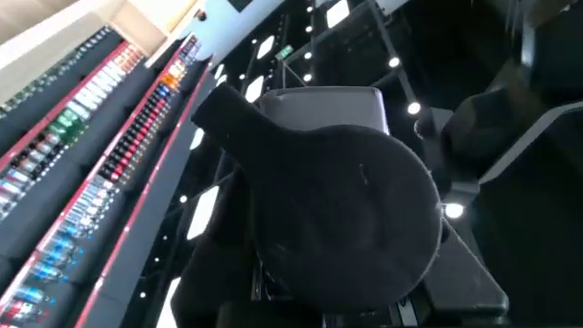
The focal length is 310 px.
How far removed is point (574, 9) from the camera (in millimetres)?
177

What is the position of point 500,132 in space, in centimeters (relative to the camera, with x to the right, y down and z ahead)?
(15.7, -2.3, 23.7)

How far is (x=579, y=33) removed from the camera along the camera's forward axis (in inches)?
7.27

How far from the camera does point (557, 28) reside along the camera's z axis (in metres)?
0.187

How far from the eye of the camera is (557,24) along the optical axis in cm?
18.6

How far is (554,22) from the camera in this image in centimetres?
18.5

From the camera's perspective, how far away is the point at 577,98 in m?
0.208

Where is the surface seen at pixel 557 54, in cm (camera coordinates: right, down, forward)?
(16.6, -6.9, 19.7)

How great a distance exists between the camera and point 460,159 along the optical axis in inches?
10.64

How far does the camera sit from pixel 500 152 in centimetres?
24.5

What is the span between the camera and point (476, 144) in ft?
0.825

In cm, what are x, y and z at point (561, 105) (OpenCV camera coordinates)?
(17.8, -3.8, 20.8)
